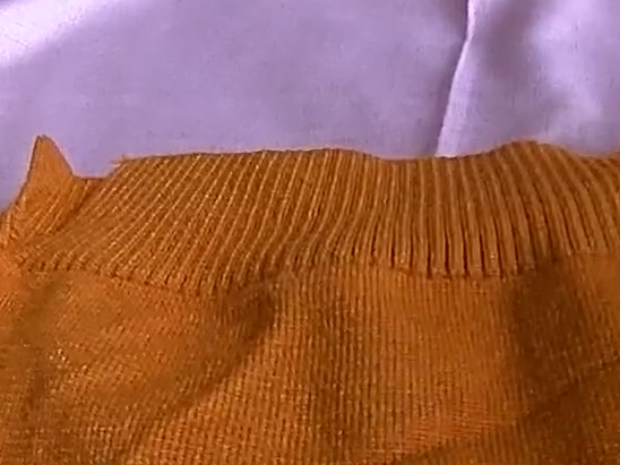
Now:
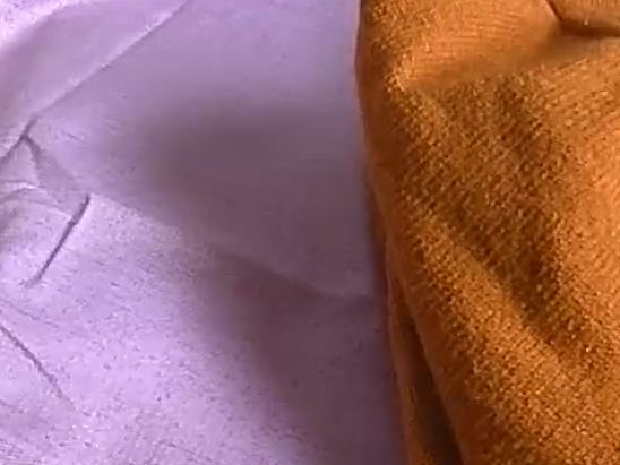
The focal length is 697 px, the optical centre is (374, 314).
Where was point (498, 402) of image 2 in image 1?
moved
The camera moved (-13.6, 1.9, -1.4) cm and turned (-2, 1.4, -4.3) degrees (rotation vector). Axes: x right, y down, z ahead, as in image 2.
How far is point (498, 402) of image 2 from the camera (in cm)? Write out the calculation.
In image 1: it moved, so can't triangulate
Depth ≈ 10.0 cm
